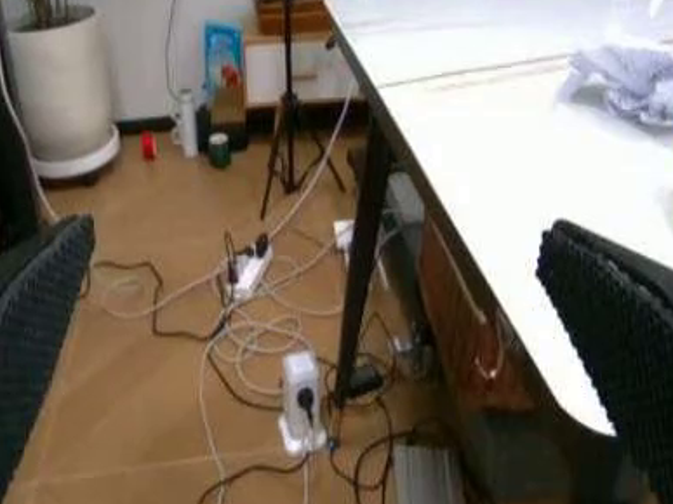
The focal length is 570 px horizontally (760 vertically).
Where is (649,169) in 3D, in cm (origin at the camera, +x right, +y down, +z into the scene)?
(24.4, -4.9, 46.9)

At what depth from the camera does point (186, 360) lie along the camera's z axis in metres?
1.53

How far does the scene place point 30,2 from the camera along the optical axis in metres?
2.08

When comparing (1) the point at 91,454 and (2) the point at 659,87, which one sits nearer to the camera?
(2) the point at 659,87

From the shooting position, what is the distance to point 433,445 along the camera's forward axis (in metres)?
1.34

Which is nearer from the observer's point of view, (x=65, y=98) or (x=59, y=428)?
(x=59, y=428)

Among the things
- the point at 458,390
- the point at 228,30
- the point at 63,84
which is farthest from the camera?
the point at 228,30

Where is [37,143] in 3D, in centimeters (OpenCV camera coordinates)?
(-119.7, -32.8, 213.4)

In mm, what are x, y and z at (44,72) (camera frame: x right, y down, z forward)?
(-1111, -516, 2025)

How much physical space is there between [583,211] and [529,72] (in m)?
0.25

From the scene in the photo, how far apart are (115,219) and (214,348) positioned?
770 millimetres

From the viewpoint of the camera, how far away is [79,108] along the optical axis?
214.3cm

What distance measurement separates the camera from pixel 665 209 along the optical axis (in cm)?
42.3

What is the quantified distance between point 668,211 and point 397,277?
1253mm

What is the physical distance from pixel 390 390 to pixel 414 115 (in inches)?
38.69

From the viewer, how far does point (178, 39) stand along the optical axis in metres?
2.54

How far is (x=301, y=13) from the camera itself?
2.29 metres

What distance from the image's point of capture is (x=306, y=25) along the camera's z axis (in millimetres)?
2312

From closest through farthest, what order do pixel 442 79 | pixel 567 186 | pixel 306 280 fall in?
pixel 567 186 < pixel 442 79 < pixel 306 280

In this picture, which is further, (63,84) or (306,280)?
(63,84)

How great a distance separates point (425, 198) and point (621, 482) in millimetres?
232

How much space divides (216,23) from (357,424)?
1713 mm

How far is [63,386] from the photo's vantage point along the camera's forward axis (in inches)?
56.55
